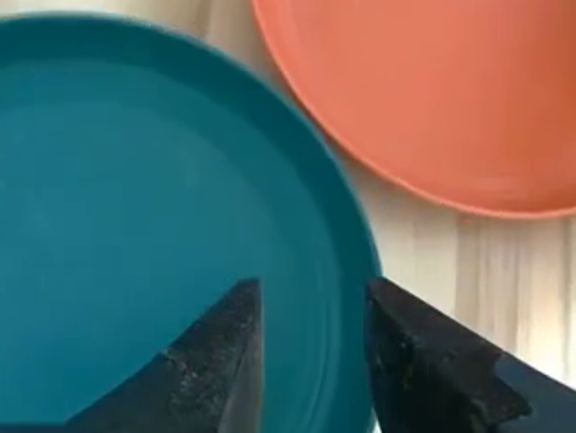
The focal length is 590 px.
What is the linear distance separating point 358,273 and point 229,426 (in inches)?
5.82

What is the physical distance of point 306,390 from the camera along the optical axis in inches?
7.96

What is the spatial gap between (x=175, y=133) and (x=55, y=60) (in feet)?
0.157

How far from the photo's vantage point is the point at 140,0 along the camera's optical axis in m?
0.229

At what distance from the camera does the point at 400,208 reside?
0.240m

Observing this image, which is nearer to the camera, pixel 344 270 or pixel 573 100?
pixel 344 270

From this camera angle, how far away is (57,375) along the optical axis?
0.189 m

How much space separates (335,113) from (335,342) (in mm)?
89

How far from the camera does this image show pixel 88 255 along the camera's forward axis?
0.654ft

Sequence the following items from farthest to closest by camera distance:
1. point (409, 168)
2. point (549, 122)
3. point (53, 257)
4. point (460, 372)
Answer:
point (549, 122), point (409, 168), point (53, 257), point (460, 372)

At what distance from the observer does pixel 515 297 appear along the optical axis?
24.5 centimetres

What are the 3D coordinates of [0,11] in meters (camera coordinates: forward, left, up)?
(0.214, 0.109, 0.077)

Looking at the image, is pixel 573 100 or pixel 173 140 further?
pixel 573 100

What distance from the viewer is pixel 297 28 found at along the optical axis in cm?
24.3

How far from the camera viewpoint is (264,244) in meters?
0.213

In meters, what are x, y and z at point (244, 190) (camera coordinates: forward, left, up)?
(0.214, 0.016, 0.010)

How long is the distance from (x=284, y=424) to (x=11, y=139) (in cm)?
13.4

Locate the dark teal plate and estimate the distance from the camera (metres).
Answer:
(31, 268), 0.193 metres
